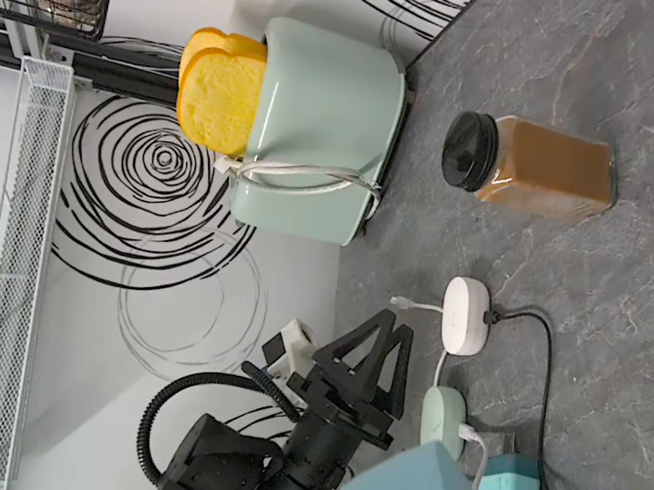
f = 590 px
Of the two, the spot at pixel [613, 164] and the spot at pixel [409, 376], the one nearest the camera is the spot at pixel [613, 164].
Between the spot at pixel [143, 104] and the spot at pixel [475, 381], the object deeper in the scene is the spot at pixel [143, 104].
Measured in 3D, the distance from the spot at pixel [608, 74] to the spot at pixel [613, 164] is 81 millimeters.
